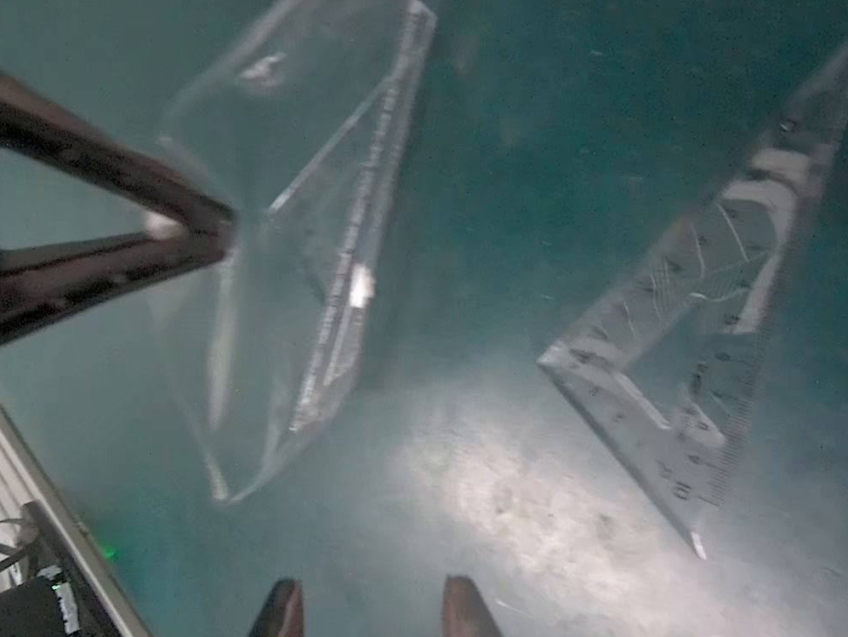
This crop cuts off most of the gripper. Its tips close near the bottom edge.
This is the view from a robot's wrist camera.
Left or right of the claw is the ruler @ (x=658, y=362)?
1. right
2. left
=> 1
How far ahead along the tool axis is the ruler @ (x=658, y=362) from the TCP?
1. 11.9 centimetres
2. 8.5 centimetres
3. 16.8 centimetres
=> 2
